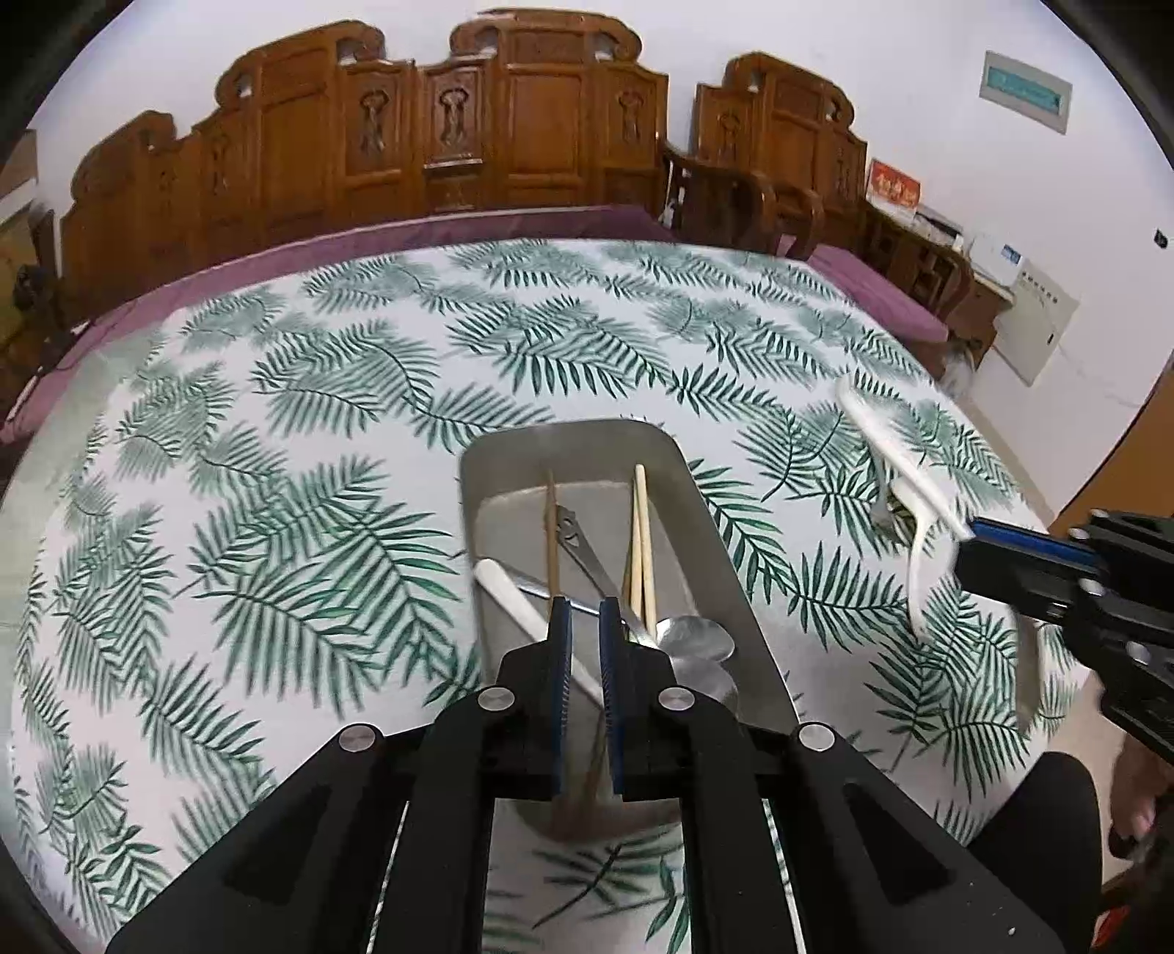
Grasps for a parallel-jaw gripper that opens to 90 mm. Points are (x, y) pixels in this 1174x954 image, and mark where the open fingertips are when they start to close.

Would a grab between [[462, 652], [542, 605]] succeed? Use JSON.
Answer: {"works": true}

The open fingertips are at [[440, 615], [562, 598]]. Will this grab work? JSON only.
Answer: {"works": true}

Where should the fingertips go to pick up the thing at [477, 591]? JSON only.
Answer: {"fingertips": [[451, 627], [539, 589]]}

